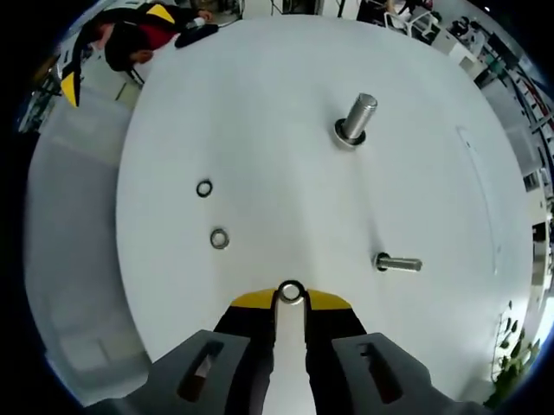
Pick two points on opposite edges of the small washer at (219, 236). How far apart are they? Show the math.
Real span ≈ 2.0 cm
Edges: (219, 227), (219, 249)
Span in the image = 249 − 227 = 22 px
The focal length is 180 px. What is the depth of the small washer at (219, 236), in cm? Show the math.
Depth = focal length × real span / span in the image = 180 × 2.0 / 22 = 16.4 cm
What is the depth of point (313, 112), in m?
0.191
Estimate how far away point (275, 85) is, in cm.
20.1
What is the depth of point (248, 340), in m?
0.054
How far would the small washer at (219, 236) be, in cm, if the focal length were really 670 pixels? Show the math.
Depth = focal length × real span / span in the image = 670 × 2.0 / 22 = 60.9 cm
